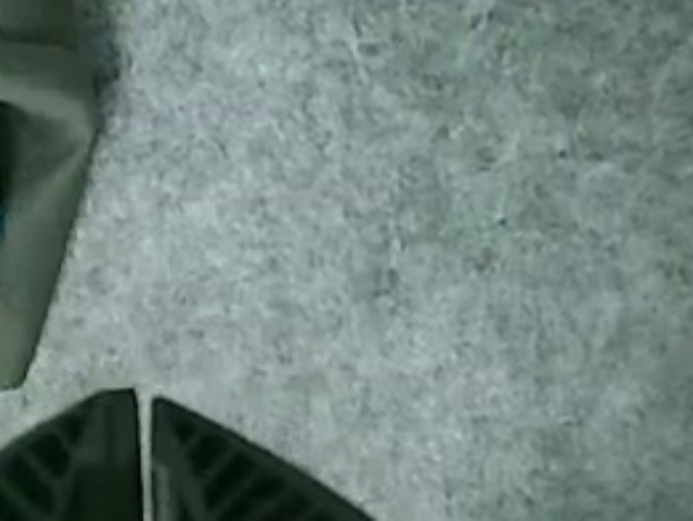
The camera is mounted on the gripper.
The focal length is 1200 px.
The camera is separated from the point at (253, 237) by 22.5 centimetres.
Subtracting the depth of the point at (104, 429) from that of the point at (123, 206) gives 9.9 centimetres.
The point at (80, 91) is at a depth of 19.5 centimetres.
The point at (641, 469) lies at roughly 24.5 centimetres from the camera.
The point at (431, 293) appears at a camera distance of 23.1 centimetres.
The depth of the point at (542, 70) is 22.0 centimetres.
